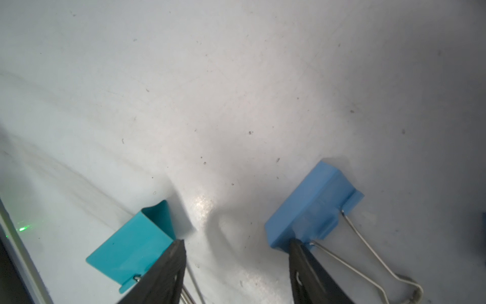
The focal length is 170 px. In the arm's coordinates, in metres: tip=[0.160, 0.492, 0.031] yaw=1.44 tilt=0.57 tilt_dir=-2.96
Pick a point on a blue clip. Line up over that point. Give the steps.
Blue clip: at (304, 220)
Where the gripper would land: (241, 239)
Error right in the picture ≈ 0.036 m
Error up in the picture ≈ 0.017 m
Picture right, in the arm's axes = (cos(yaw), sin(yaw)) = (cos(1.44), sin(1.44)) = (0.130, 0.991)
Picture up, in the arm's axes = (-sin(yaw), cos(yaw)) = (-0.991, 0.130)
Move = error right · picture right + error up · picture up = 0.036 · (0.130, 0.991) + 0.017 · (-0.991, 0.130) = (-0.012, 0.038) m
Target = tip + move = (0.160, 0.492) + (-0.012, 0.038) = (0.148, 0.530) m
Length of the move = √((-0.012)² + 0.038²) = 0.040 m
Lined up before the move (within 0.02 m)? 0.040 ≥ 0.02, so no
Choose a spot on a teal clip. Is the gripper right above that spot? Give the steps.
Teal clip: at (125, 257)
Where the gripper would land: (241, 239)
Error right in the picture ≈ -0.070 m
Error up in the picture ≈ -0.010 m
Picture right, in the arm's axes = (cos(yaw), sin(yaw)) = (cos(1.44), sin(1.44)) = (0.130, 0.991)
Picture up, in the arm's axes = (-sin(yaw), cos(yaw)) = (-0.991, 0.130)
Move = error right · picture right + error up · picture up = -0.070 · (0.130, 0.991) + (-0.010) · (-0.991, 0.130) = (0.001, -0.071) m
Target = tip + move = (0.160, 0.492) + (0.001, -0.071) = (0.161, 0.421) m
Length of the move = √(0.001² + (-0.071)²) = 0.071 m
Lined up (within 0.02 m)? 0.071 ≥ 0.02, so no
